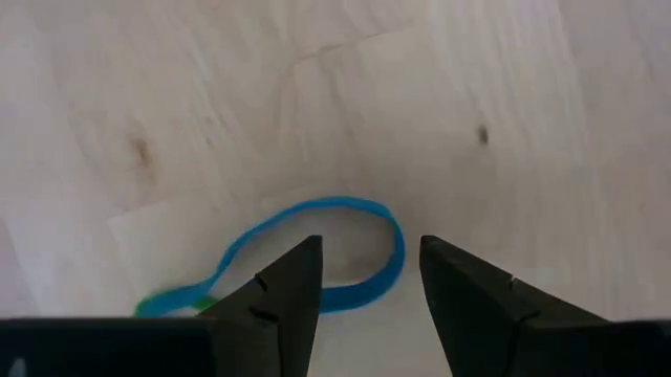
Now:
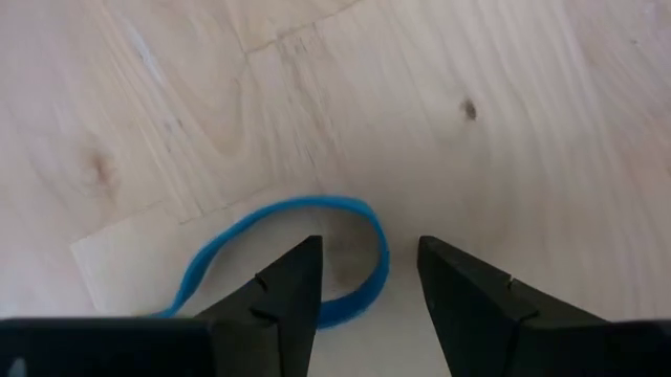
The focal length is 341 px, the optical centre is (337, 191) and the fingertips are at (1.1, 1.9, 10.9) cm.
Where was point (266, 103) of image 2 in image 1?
[303, 109]
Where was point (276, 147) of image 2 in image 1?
[308, 149]
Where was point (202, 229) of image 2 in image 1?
[234, 218]
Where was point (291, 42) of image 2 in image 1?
[332, 57]
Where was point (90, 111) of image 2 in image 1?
[139, 102]
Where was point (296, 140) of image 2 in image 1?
[327, 145]
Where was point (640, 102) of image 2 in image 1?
[626, 139]
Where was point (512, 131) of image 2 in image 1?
[517, 155]
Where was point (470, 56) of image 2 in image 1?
[487, 89]
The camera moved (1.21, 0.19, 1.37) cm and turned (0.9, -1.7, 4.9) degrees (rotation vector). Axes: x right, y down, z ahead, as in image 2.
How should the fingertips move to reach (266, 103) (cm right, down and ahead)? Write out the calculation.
Same point in image 1: (303, 109)
Lens distortion: small
Without the rotation = (303, 109) rotated by (-0.9, 1.7, -4.9) degrees = (307, 118)
Parallax in x = 307 − 266 = 41 px
Pixels from centre = 307 − 337 = -30 px
Depth = (focal length × move right − pixels from centre × move ahead) ÷ parallax = (341 × 1.21 − (-30) × 1.37) ÷ 41 = (412.61 − (-41.1)) ÷ 41 = 453.71 ÷ 41 = 11.1 cm
Right of the camera = (x − centre x) × depth ÷ focal length = (266 − 337) × 11.1 ÷ 341 = -2.3 cm
Down from the camera = (y − centre y) × depth ÷ focal length = (103 − 191) × 11.1 ÷ 341 = -2.9 cm
From the fingertips = (right, down, depth) − fingertips = (-2.3, -2.9, 11.1) − (1.1, 1.9, 10.9) = (-3.4, -4.8, 0.2) cm
Is that point where the fingertips would close? no
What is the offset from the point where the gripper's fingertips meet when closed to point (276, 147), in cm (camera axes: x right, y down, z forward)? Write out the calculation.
Same point in image 1: (308, 149)
Lens distortion: small
Without the rotation = (308, 149) rotated by (-0.9, 1.7, -4.9) degrees = (315, 157)
Parallax in x = 315 − 276 = 39 px
Pixels from centre = 315 − 337 = -22 px
Depth = (focal length × move right − pixels from centre × move ahead) ÷ parallax = (341 × 1.21 − (-22) × 1.37) ÷ 39 = (412.61 − (-30.14)) ÷ 39 = 442.75 ÷ 39 = 11.4 cm
Right of the camera = (x − centre x) × depth ÷ focal length = (276 − 337) × 11.4 ÷ 341 = -2.0 cm
Down from the camera = (y − centre y) × depth ÷ focal length = (147 − 191) × 11.4 ÷ 341 = -1.5 cm
From the fingertips = (right, down, depth) − fingertips = (-2.0, -1.5, 11.4) − (1.1, 1.9, 10.9) = (-3.1, -3.4, 0.5) cm
Is that point where the fingertips would close? no
